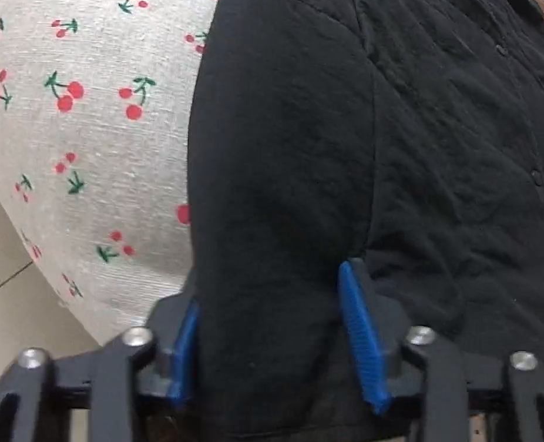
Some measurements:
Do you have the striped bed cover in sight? No
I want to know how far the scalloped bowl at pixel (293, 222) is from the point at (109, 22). Not in the image
